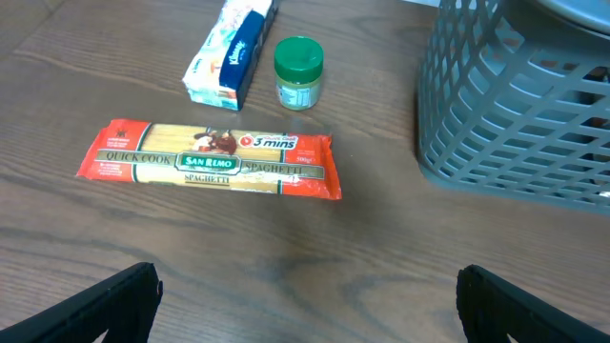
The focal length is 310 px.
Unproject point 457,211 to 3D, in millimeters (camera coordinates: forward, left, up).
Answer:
(402, -195, -53)

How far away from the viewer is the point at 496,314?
0.249 ft

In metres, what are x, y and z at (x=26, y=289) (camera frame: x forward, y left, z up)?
(0.329, 0.303, -0.126)

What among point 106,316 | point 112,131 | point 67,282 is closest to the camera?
point 106,316

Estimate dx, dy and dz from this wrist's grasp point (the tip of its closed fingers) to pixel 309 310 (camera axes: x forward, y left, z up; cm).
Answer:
(24.2, -0.3, -11.8)

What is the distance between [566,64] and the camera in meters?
0.206

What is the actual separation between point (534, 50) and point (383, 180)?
0.239 meters

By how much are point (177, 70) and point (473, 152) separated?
0.438m

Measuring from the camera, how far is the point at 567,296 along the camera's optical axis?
35.9cm

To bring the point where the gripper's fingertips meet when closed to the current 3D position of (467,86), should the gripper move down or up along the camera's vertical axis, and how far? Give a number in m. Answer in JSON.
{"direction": "up", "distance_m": 0.109}

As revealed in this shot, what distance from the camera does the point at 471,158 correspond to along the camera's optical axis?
1.110ft

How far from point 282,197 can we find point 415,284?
189 mm

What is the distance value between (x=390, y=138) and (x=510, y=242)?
20.3 cm

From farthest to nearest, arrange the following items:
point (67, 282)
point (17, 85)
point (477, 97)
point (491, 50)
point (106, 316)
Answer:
1. point (17, 85)
2. point (67, 282)
3. point (477, 97)
4. point (491, 50)
5. point (106, 316)

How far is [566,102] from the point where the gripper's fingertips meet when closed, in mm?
245

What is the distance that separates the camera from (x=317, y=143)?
40.2cm

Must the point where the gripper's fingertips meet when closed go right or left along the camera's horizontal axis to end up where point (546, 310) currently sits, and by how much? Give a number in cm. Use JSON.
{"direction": "right", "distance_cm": 5.1}

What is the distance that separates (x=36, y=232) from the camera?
357 millimetres

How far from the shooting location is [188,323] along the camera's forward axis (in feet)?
1.063

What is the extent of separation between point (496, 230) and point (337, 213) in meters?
0.204

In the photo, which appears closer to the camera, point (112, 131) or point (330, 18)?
point (112, 131)

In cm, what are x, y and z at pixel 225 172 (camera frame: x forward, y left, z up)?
(37.9, 10.1, -0.2)

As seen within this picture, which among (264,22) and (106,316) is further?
(264,22)

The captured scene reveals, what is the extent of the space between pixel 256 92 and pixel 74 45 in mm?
318

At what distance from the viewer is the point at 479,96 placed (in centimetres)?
26.2

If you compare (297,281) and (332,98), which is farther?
(332,98)

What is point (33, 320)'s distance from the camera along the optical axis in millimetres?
60
